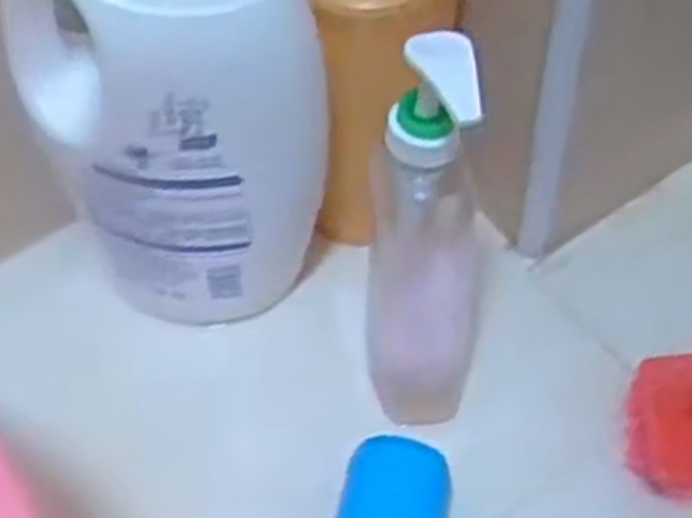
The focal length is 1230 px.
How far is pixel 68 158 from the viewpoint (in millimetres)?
592

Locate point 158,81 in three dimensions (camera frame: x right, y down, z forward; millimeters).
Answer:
(-80, -76, 534)

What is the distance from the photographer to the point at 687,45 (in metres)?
0.69

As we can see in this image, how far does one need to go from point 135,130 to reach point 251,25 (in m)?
0.07

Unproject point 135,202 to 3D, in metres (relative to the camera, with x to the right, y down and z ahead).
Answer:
(-0.101, -0.027, 0.593)

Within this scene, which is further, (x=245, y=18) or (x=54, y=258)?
(x=54, y=258)

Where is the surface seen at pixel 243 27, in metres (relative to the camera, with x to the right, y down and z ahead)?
(-0.043, -0.097, 0.526)

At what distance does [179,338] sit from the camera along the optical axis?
0.71 meters

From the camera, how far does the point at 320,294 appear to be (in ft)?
2.25

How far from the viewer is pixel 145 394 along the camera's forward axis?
702 millimetres

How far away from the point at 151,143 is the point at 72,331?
0.632 ft

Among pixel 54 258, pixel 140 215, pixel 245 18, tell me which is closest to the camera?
pixel 245 18

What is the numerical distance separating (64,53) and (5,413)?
0.23m

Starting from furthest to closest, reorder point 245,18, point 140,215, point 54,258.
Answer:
1. point 54,258
2. point 140,215
3. point 245,18

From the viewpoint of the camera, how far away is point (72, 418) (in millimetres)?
703

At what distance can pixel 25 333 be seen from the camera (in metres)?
0.70

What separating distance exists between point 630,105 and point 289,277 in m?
0.22

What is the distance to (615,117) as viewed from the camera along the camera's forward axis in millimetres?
718

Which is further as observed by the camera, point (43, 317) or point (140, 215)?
point (43, 317)

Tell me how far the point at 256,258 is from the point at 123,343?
120 mm

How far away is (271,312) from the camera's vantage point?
0.70 metres

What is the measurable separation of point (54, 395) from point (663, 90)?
0.39 meters
